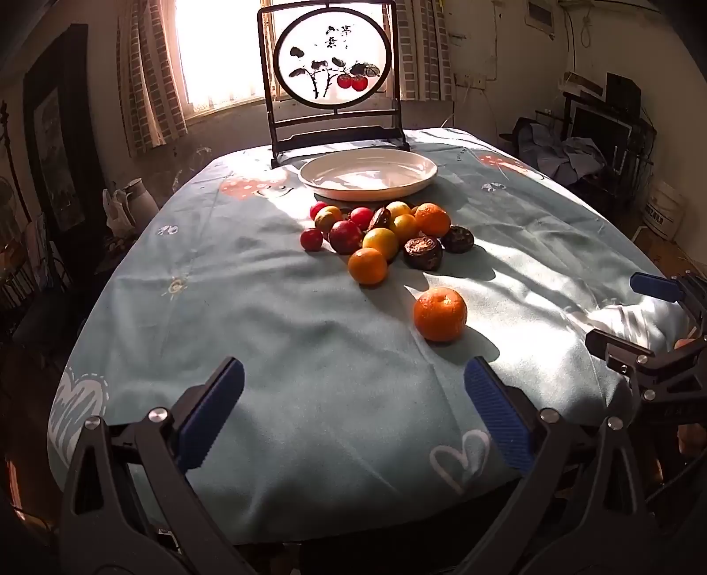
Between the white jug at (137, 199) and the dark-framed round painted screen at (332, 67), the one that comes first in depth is the dark-framed round painted screen.
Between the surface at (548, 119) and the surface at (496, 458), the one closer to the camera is the surface at (496, 458).
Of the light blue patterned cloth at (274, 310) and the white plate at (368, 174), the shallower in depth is the light blue patterned cloth.
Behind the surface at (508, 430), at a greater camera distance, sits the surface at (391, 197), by 32.9cm.
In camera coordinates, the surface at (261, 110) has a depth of 105.6cm.
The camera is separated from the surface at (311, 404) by 17.8cm.
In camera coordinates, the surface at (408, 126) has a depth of 119.5cm.
